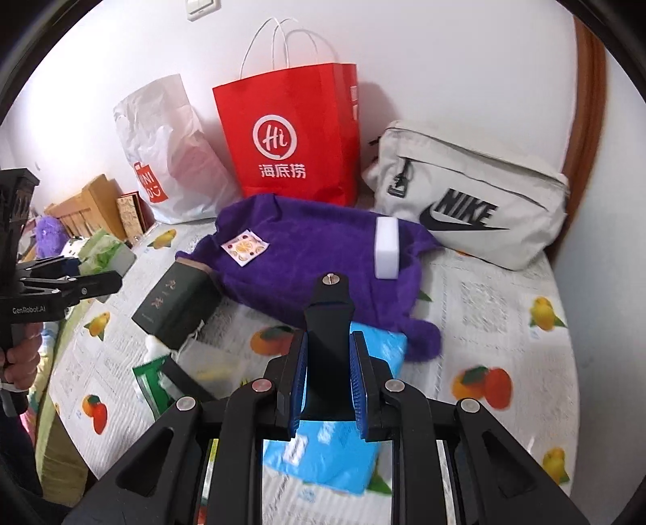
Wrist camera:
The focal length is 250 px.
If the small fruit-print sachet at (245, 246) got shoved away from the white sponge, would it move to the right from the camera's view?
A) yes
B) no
B
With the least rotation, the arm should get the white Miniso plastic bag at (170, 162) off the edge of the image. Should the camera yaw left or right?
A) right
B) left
A
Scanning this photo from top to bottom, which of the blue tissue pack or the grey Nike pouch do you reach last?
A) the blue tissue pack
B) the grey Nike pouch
A
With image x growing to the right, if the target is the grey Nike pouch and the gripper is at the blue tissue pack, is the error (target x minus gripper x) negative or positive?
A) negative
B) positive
B
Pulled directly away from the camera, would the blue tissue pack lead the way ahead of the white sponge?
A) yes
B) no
B
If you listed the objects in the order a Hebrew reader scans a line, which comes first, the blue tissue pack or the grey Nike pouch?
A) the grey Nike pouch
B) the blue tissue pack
A
